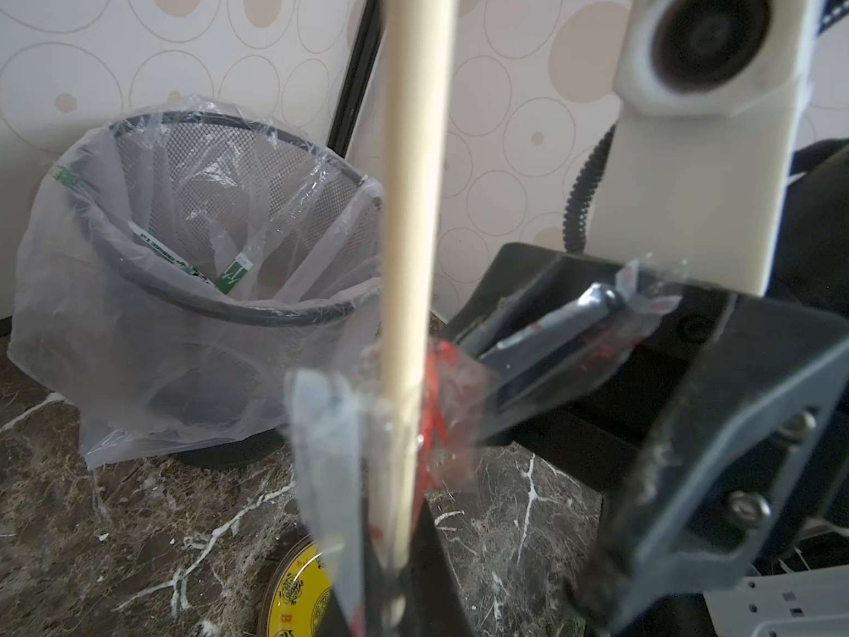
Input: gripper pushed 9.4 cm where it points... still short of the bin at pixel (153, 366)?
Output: yes
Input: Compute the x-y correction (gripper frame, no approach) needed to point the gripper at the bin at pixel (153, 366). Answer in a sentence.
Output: You'd move 14.7 cm to the left and 4.7 cm down.
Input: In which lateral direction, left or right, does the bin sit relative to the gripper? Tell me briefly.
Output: Left for the bin.
